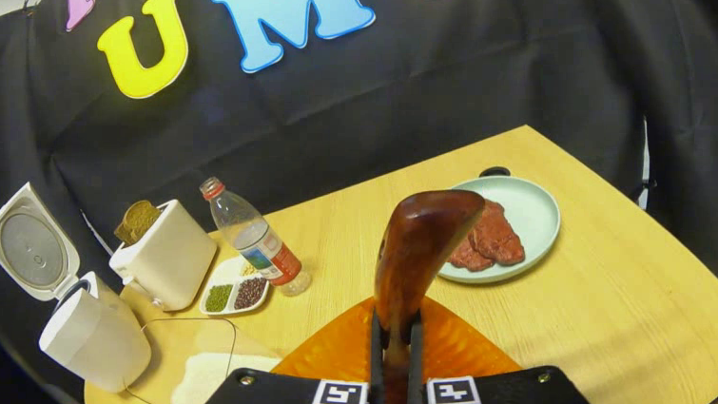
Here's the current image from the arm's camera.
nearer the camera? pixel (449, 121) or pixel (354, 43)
Pixel (354, 43)
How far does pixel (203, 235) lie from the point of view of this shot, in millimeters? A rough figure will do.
Around 622 mm
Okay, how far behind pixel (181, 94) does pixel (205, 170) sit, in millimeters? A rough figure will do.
Around 129 mm
